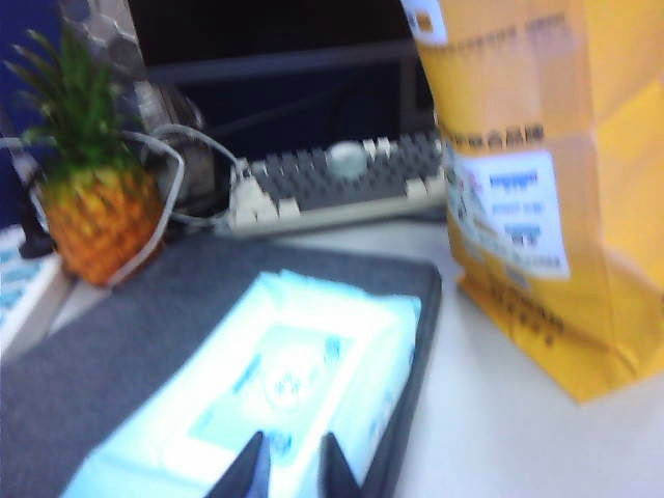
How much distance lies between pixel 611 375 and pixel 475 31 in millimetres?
232

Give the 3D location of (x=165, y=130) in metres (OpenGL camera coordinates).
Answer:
(-0.190, 0.130, -0.513)

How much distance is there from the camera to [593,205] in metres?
0.22

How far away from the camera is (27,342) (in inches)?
14.99

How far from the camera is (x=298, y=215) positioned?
0.51 meters

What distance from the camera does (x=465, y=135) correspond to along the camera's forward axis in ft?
0.75

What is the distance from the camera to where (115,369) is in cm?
33.1

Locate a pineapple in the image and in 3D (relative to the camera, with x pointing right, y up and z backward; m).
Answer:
(92,203), at (-0.219, 0.041, -0.418)

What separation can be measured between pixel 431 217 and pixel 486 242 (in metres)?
0.23

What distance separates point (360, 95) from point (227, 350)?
0.45m

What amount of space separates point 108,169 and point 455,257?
316mm

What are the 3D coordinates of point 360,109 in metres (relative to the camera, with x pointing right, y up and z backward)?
(0.027, 0.191, -0.637)

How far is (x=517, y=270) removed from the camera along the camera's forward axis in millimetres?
292

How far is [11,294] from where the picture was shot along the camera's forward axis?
414 millimetres

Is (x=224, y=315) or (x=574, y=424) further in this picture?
(x=224, y=315)

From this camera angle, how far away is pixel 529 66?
192 mm

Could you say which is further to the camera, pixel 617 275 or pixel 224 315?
pixel 224 315

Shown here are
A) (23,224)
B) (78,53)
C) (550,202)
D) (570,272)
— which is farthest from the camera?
(23,224)
